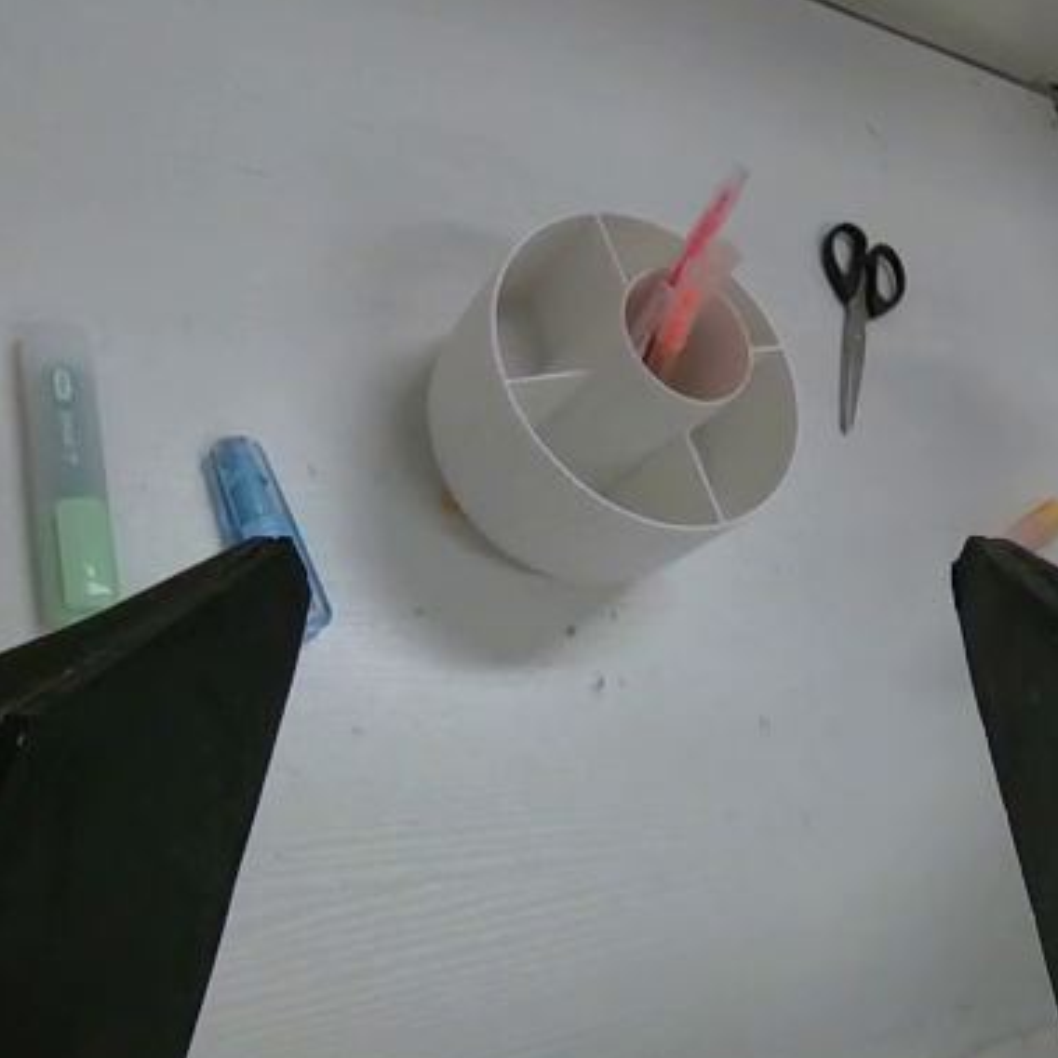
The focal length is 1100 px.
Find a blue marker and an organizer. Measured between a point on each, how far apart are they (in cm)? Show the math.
Blue marker: pixel (247, 492), depth ≈ 41.6 cm
Organizer: pixel (660, 450), depth ≈ 44.9 cm
Difference across the image ≈ 15.8 cm
Depth difference = 44.9 − 41.6 = 3.3 cm
Total distance = √(difference across the image² + depth difference²) = √(15.8² + 3.3²) = 16.1 cm
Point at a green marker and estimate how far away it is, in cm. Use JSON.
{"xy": [71, 520], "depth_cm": 37.7}
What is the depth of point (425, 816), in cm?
41.4
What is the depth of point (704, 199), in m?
0.658
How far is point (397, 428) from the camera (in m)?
0.478
